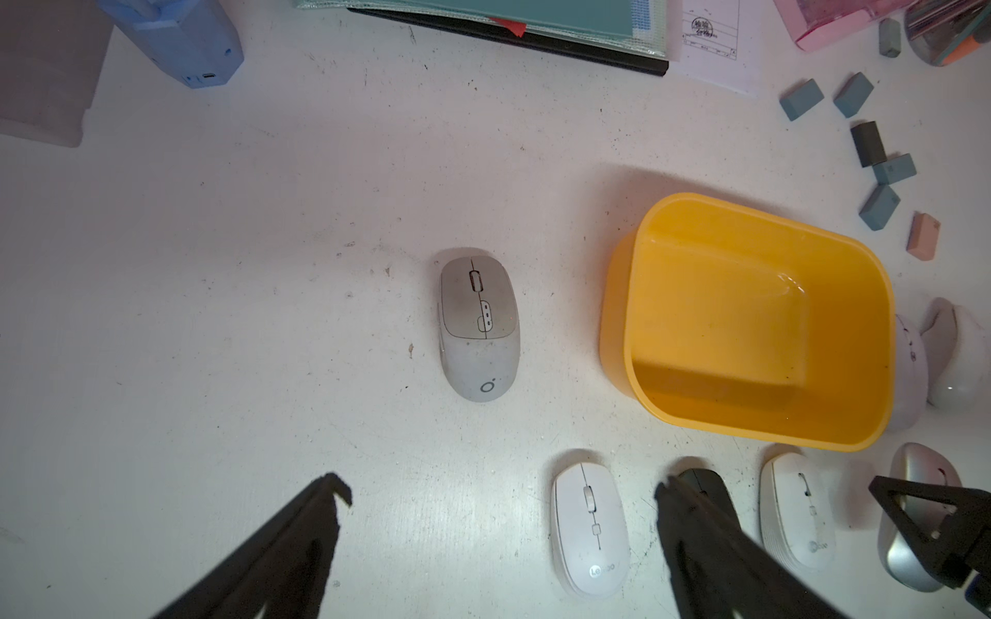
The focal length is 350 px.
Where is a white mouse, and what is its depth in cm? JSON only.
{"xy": [590, 540], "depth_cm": 27.1}
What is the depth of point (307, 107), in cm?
28.3
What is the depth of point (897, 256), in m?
0.374
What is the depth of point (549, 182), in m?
0.315
